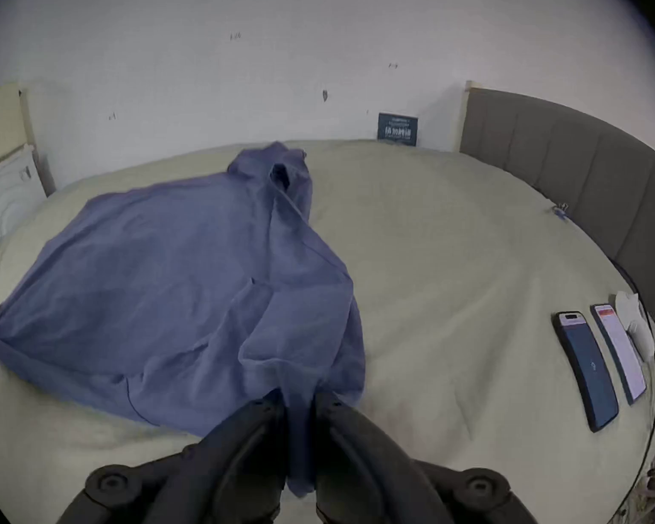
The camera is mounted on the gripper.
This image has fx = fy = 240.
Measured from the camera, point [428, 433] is 12.5 cm away.
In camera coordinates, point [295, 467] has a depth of 7.5 cm.
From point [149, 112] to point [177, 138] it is 19.5 cm.
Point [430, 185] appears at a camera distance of 44.8 cm.
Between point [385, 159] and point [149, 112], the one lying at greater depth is point [149, 112].
